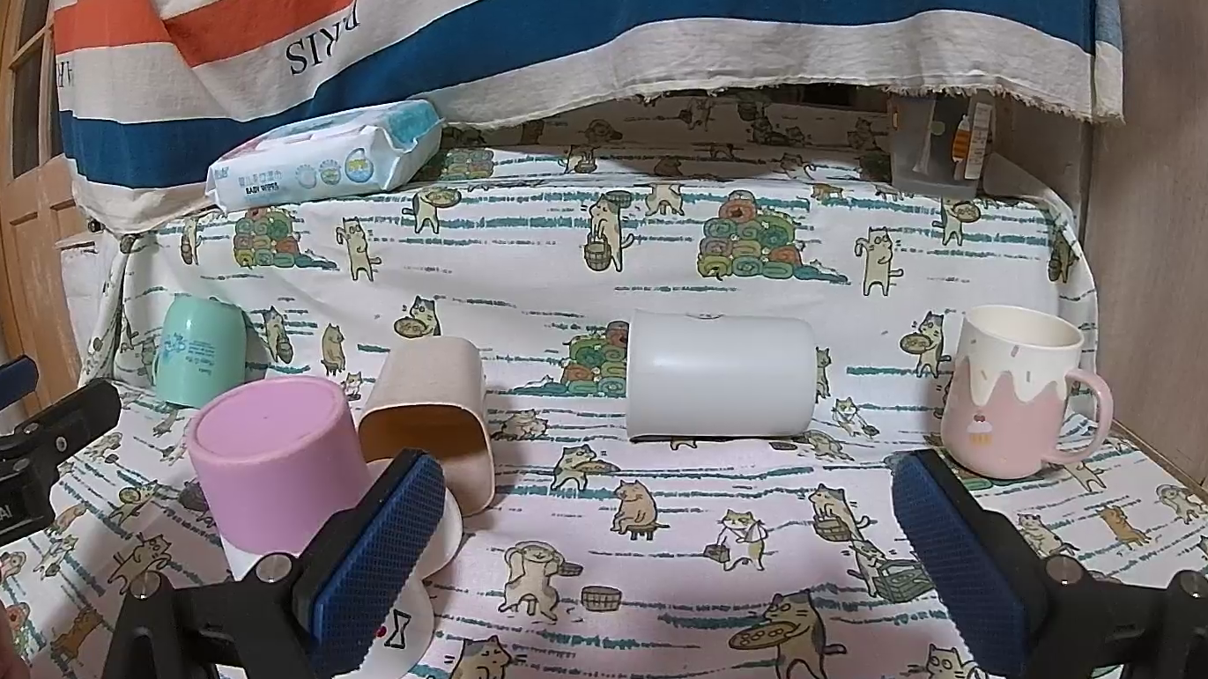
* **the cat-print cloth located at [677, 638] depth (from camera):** 0.184 m
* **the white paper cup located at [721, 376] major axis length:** 0.109 m
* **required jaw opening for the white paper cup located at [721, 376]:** 0.072 m
